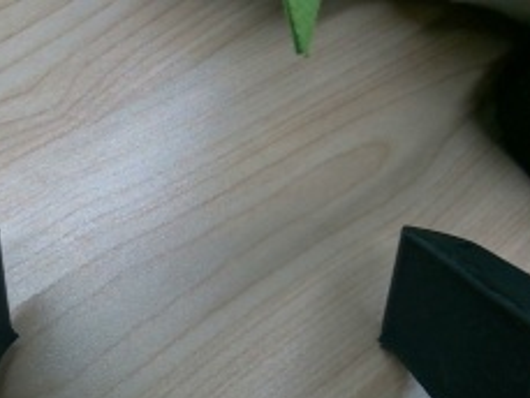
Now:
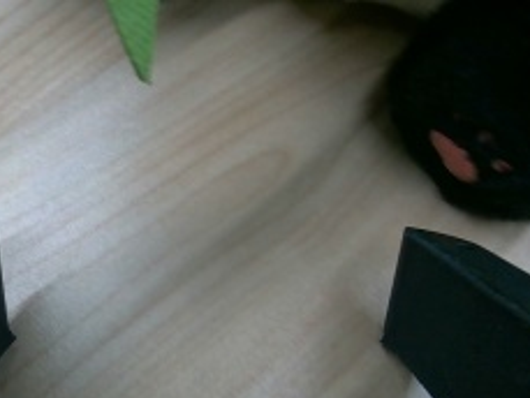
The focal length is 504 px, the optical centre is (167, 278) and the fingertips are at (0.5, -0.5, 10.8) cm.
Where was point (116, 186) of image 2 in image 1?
[223, 165]
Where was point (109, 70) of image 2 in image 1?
[214, 56]
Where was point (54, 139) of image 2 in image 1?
[162, 118]
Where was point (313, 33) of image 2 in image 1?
[413, 33]
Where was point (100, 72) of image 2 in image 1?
[205, 58]
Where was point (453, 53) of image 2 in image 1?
out of view
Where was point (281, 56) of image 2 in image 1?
[381, 54]
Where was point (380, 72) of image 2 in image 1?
[481, 73]
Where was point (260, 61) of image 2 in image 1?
[361, 57]
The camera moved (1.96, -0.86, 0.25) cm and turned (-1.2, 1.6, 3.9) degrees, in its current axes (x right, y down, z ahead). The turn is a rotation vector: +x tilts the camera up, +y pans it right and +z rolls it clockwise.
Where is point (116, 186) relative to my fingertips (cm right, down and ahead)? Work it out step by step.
Same point in image 1: (223, 165)
Lens distortion: small
With the camera's turn undone = (223, 165) rotated by (1.2, -1.6, -3.9) degrees = (201, 151)
Shift in x = 201 - 116 = 85 px
Pixels from centre = 201 - 167 = 34 px
Depth = (focal length * move right - pixels from centre * move ahead) / shift = (504 * 1.96 - 34 * 0.25) / 85 = (987.84 - 8.5) / 85 = 979.34 / 85 = 11.5 cm
Right of the camera = (x - centre x) * depth / focal length = (116 - 167) * 11.5 / 504 = -1.2 cm
Down from the camera = (y - centre y) * depth / focal length = (186 - 278) * 11.5 / 504 = -2.1 cm
From the fingertips = (right, down, depth) - fingertips = (-1.2, -2.1, 11.5) - (0.5, -0.5, 10.8) = (-1.7, -1.6, 0.7) cm
Is that point where the fingertips would close? maybe
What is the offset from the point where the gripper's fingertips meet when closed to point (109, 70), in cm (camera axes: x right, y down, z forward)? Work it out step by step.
Same point in image 1: (214, 56)
Lens distortion: small
With the camera's turn undone = (214, 56) rotated by (1.2, -1.6, -3.9) degrees = (185, 41)
Shift in x = 185 - 109 = 76 px
Pixels from centre = 185 - 167 = 18 px
Depth = (focal length * move right - pixels from centre * move ahead) / shift = (504 * 1.96 - 18 * 0.25) / 76 = (987.84 - 4.5) / 76 = 983.34 / 76 = 12.9 cm
Right of the camera = (x - centre x) * depth / focal length = (109 - 167) * 12.9 / 504 = -1.5 cm
Down from the camera = (y - centre y) * depth / focal length = (70 - 278) * 12.9 / 504 = -5.3 cm
From the fingertips = (right, down, depth) - fingertips = (-1.5, -5.3, 12.9) - (0.5, -0.5, 10.8) = (-2.0, -4.8, 2.1) cm
Is that point where the fingertips would close? no
